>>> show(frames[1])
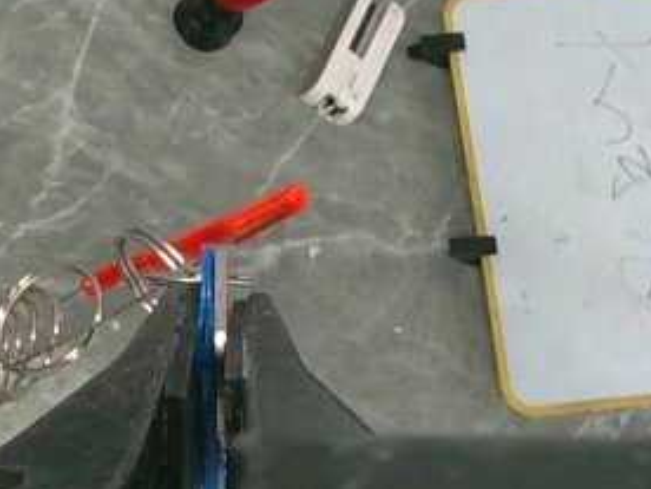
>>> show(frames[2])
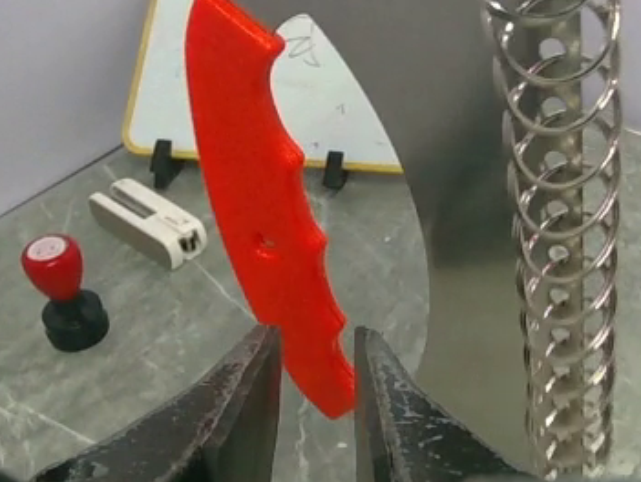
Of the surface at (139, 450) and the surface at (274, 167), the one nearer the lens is the surface at (139, 450).
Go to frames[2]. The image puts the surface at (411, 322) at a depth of 49 cm.
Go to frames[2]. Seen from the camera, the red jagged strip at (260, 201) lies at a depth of 17 cm.
